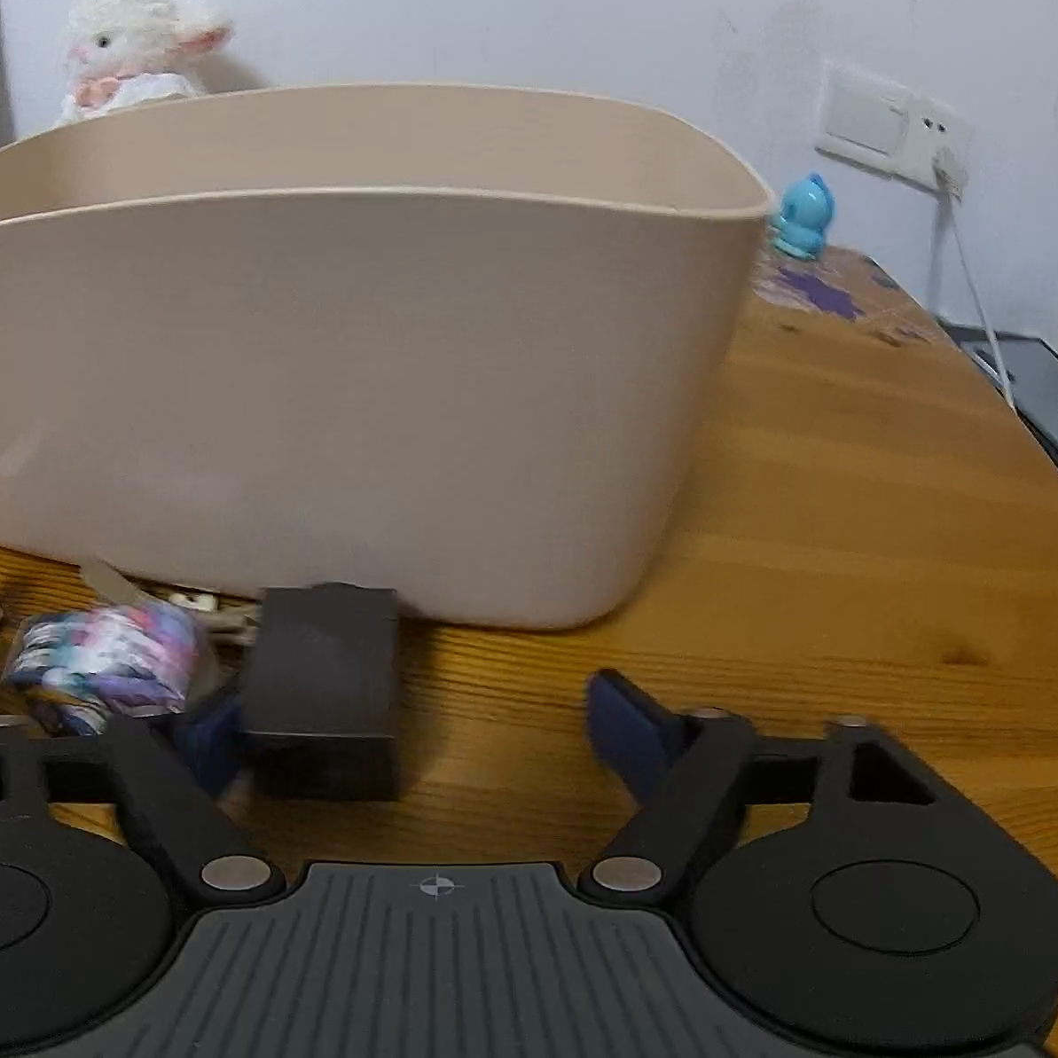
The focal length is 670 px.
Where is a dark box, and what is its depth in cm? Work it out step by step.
Position in the image: (325, 686)
Endpoints: (239, 692), (402, 692)
Size in the image = 402 - 239 = 163 px
Physical size ~ 3.2 cm
Distance from the camera = focal length * physical size / size in the image = 670 * 3.2 / 163 = 13.2 cm
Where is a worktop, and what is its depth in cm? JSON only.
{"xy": [838, 526], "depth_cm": 21.3}
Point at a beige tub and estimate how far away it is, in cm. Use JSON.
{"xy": [298, 401], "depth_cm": 12.2}
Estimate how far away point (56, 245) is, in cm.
9.9
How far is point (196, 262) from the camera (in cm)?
10.0
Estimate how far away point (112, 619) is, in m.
0.146
